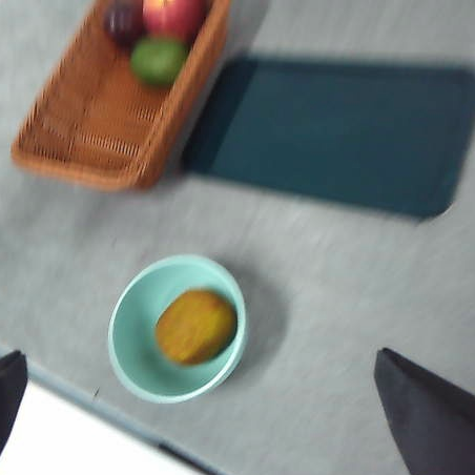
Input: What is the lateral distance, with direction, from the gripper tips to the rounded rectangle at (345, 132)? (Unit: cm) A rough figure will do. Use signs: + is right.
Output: +14
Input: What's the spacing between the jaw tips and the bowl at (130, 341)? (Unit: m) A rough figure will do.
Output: 0.30
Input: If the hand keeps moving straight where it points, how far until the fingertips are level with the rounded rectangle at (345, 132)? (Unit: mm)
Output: 355
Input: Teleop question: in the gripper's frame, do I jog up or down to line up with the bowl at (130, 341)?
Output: down
